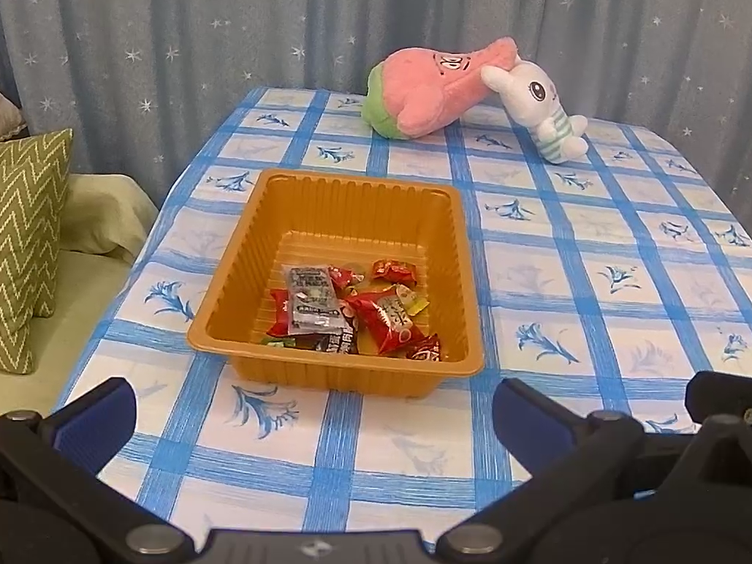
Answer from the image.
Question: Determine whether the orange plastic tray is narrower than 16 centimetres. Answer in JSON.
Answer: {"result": false}

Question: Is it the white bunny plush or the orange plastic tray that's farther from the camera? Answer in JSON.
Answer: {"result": "white bunny plush"}

